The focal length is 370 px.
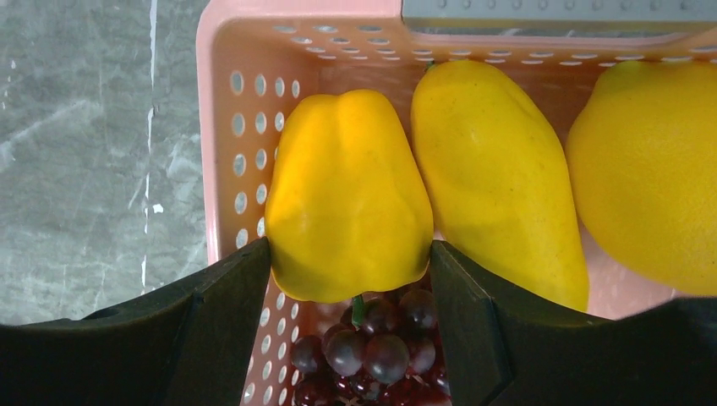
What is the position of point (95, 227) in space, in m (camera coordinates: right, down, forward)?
(-0.186, 0.018, 0.250)

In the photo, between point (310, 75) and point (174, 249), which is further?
point (174, 249)

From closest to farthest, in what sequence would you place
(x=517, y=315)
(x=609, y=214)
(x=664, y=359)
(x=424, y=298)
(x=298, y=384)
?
(x=664, y=359) → (x=517, y=315) → (x=609, y=214) → (x=424, y=298) → (x=298, y=384)

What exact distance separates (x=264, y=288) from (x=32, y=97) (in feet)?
0.734

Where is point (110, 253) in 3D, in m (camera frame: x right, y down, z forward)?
(-0.177, 0.036, 0.252)

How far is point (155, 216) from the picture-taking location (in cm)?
23.7

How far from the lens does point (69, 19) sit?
21.4cm

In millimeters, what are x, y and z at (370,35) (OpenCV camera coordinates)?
(2, -56, 124)

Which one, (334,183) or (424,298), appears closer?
(334,183)

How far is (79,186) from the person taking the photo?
24.4 centimetres

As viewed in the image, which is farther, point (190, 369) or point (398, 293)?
point (398, 293)

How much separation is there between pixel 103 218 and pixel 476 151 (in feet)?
0.811

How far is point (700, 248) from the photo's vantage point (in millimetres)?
120

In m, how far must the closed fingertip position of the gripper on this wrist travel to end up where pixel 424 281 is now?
0.052

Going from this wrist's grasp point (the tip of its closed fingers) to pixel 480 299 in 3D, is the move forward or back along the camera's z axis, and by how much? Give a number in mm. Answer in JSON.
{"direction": "back", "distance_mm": 65}

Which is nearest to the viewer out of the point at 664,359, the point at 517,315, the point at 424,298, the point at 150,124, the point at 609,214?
the point at 664,359

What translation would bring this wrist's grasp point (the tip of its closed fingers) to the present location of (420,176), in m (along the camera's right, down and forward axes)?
(0.028, -0.029, 0.001)

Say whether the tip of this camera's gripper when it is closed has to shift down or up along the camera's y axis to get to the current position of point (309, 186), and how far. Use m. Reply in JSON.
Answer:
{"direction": "up", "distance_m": 0.024}

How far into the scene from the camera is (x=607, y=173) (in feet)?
0.418

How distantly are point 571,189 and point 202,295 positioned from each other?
130 mm

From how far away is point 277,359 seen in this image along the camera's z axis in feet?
0.621

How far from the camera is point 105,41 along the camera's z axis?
0.698 ft

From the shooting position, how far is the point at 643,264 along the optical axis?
13.6 centimetres

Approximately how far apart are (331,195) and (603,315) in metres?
0.159

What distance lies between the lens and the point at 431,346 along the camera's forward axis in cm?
17.1

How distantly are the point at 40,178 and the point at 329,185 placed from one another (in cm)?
23.7

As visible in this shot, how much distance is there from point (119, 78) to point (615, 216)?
26.4cm
